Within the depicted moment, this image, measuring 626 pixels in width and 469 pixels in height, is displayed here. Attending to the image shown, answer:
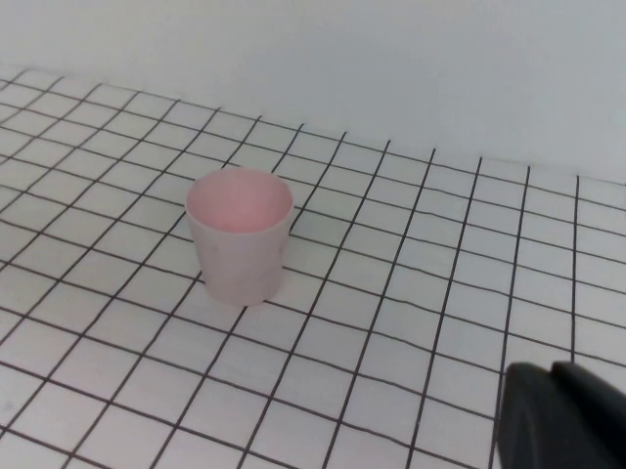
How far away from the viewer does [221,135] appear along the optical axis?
61.6 cm

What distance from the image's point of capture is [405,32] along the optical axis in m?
0.54

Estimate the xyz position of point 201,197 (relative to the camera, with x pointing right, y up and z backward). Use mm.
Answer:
(-75, 31, -430)

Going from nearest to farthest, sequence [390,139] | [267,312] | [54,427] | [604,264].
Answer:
[54,427] < [267,312] < [604,264] < [390,139]

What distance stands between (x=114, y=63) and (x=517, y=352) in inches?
20.07

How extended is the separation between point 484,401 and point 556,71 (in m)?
0.31

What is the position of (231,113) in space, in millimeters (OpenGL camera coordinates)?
(-80, 139, -645)

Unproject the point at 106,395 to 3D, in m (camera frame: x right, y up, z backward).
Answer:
(-0.129, -0.101, -0.386)

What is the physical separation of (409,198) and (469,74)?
0.421ft

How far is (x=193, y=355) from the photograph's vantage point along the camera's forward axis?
41.2 cm

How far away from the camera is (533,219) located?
54.5 cm

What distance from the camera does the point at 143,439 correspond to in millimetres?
365

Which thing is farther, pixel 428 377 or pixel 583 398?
pixel 428 377

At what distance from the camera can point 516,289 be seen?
1.575ft

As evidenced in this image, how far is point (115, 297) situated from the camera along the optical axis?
0.45 metres

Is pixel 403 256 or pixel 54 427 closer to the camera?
pixel 54 427

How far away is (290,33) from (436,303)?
299 millimetres

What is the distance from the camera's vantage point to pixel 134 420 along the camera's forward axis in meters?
0.37

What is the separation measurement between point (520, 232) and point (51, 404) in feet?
1.32

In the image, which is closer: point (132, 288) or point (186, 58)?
point (132, 288)

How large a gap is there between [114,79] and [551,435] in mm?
668

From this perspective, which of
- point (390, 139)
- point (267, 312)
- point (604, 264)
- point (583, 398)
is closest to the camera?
point (583, 398)

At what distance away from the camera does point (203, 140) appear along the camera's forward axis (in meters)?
0.61
